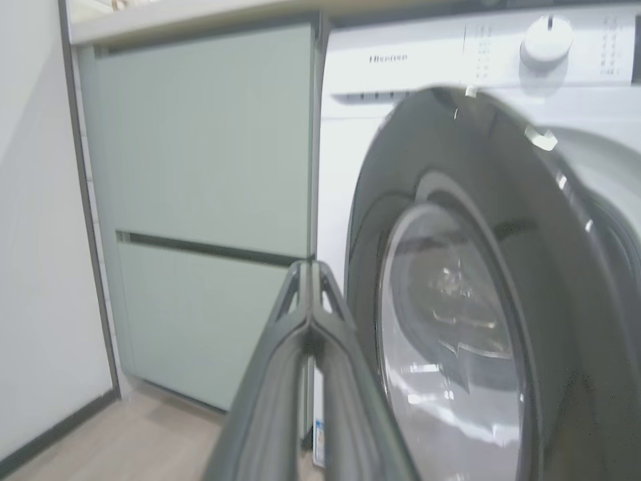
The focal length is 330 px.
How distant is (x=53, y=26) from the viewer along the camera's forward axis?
0.63 metres

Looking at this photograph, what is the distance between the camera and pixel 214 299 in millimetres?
698

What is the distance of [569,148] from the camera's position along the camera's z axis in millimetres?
405

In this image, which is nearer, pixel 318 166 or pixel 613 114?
pixel 613 114

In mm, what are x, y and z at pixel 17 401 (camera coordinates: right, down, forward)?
(-667, 357, 697)

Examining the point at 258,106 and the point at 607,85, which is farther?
the point at 258,106

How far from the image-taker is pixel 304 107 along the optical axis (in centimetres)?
51.7

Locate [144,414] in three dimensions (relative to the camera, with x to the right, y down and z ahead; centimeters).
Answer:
(-47.8, 47.3, 89.0)

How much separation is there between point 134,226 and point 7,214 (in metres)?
0.23

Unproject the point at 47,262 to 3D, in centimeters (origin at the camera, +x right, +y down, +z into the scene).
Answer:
(-60.2, 5.0, 70.8)

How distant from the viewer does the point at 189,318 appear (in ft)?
2.44

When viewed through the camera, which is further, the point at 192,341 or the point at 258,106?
the point at 192,341

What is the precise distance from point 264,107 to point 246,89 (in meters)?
0.05

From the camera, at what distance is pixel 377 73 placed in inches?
19.04

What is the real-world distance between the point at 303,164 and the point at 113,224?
511 millimetres

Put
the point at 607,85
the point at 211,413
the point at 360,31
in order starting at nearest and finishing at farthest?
the point at 607,85 < the point at 360,31 < the point at 211,413

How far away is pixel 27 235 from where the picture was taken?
0.66 metres

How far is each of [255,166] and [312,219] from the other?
5.48 inches

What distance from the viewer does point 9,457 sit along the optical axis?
688 mm

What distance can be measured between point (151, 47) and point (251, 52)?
0.23 m

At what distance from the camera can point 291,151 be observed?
54.4 cm

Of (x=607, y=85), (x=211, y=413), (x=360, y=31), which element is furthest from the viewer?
(x=211, y=413)

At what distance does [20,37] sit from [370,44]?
0.67 metres
